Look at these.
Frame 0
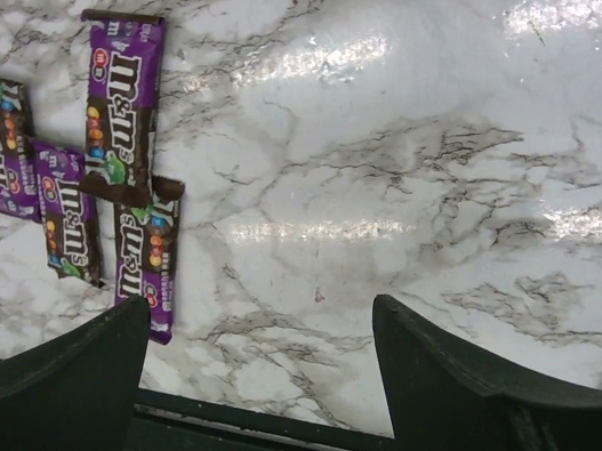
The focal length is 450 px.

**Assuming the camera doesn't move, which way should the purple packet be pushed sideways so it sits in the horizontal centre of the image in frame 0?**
right

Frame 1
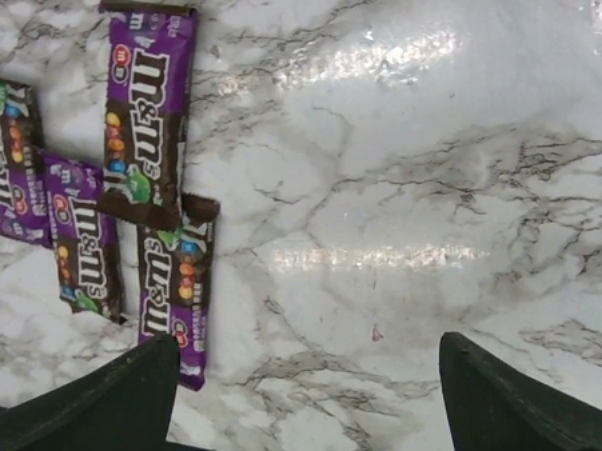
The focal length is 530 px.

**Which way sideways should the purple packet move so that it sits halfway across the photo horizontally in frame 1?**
right

